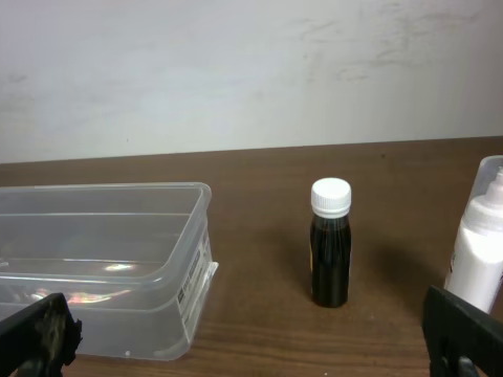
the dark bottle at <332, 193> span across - 0.031 m.
